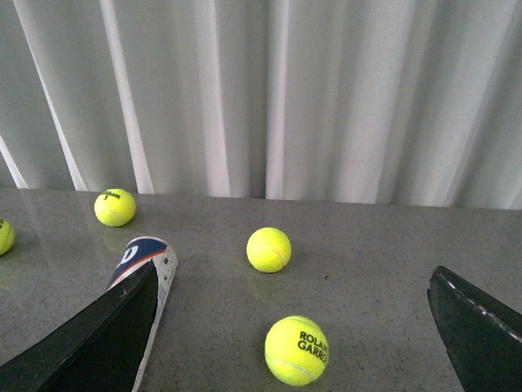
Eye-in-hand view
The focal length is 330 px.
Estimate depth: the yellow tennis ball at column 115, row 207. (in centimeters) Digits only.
52.8
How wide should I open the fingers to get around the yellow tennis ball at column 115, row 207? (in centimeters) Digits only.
6.4
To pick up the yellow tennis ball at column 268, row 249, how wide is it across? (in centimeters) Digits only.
6.0
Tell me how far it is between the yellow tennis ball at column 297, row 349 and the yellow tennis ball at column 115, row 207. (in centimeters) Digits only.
37.8
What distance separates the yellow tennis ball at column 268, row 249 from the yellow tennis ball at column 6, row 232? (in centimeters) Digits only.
40.2
